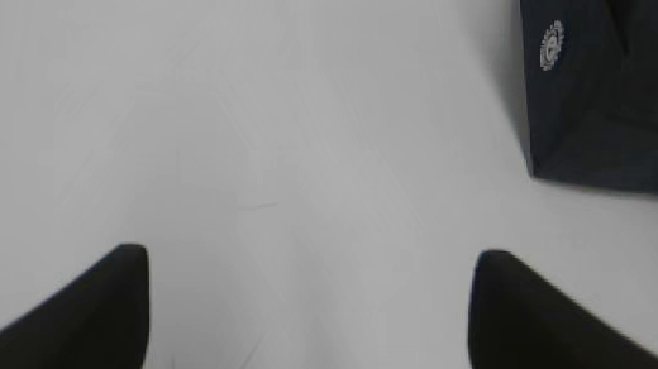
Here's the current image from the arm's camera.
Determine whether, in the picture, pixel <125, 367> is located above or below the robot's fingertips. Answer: below
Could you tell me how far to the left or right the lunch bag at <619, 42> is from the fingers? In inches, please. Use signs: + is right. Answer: 5.7
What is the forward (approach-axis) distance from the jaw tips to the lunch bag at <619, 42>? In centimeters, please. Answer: 18.4
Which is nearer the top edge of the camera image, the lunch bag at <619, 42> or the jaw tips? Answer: the lunch bag at <619, 42>
